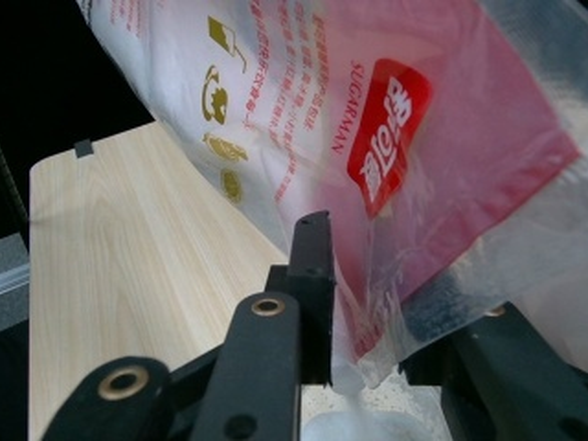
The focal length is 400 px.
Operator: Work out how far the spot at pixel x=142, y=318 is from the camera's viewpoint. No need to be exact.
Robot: It's about 307 mm away.
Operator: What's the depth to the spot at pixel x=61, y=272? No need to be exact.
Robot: It's about 362 mm away.
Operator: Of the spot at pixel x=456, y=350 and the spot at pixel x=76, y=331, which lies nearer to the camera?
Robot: The closer one is the spot at pixel x=456, y=350.
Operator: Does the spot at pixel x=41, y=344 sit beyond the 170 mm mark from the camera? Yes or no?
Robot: Yes.
